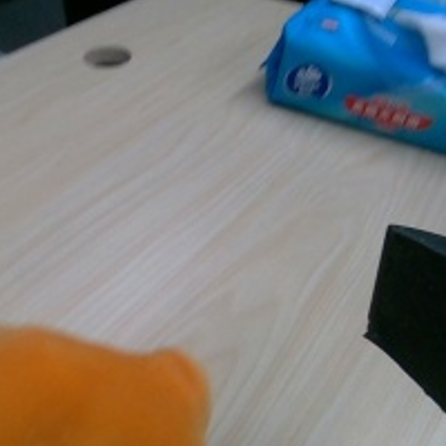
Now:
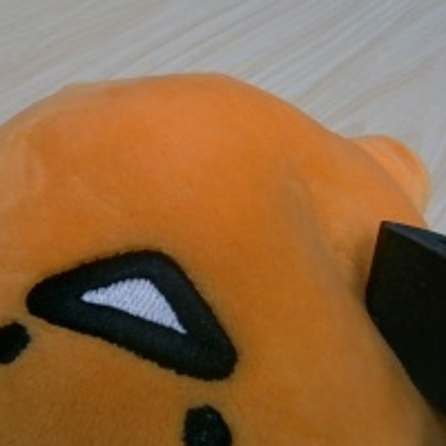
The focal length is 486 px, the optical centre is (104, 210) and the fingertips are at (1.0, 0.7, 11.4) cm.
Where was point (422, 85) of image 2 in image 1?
[285, 251]
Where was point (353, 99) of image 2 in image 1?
[228, 267]
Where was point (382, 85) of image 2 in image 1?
[252, 252]
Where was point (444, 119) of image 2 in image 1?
[300, 284]
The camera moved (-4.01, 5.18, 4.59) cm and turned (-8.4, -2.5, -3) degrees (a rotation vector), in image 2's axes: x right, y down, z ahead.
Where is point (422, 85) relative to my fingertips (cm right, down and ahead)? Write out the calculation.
In image 1: (285, 251)
Lens distortion: small
Corrected for the turn = (285, 251) rotated by (8.4, 2.5, 3) degrees = (308, 190)
Shift in x = 308 - 422 = -114 px
Pixels from centre = 308 - 104 = 204 px
Depth = (focal length * move right - pixels from centre * move ahead) / shift = (486 * (-4.01) - 204 * 4.59) / (-114) = (-1948.86 - 936.36) / (-114) = -2885.22 / (-114) = 25.3 cm
Right of the camera ≈ 16.7 cm
Down from the camera ≈ -6.6 cm
From the fingertips = (right, down, depth) - fingertips = (16.7, -6.6, 25.3) - (1.0, 0.7, 11.4) = (15.7, -7.3, 13.9) cm
Is that point where the fingertips would close? no
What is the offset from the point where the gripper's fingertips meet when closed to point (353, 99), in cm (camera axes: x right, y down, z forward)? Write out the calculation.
In image 1: (228, 267)
Lens distortion: small
Corrected for the turn = (228, 267) rotated by (8.4, 2.5, 3) degrees = (249, 203)
Shift in x = 249 - 353 = -104 px
Pixels from centre = 249 - 104 = 145 px
Depth = (focal length * move right - pixels from centre * move ahead) / shift = (486 * (-4.01) - 145 * 4.59) / (-104) = (-1948.86 - 665.55) / (-104) = -2614.41 / (-104) = 25.1 cm
Right of the camera = (x - centre x) * depth / focal length = (353 - 104) * 25.1 / 486 = 12.9 cm
Down from the camera = (y - centre y) * depth / focal length = (99 - 210) * 25.1 / 486 = -5.7 cm
From the fingertips = (right, down, depth) - fingertips = (12.9, -5.7, 25.1) - (1.0, 0.7, 11.4) = (11.9, -6.4, 13.7) cm
Is that point where the fingertips would close? no
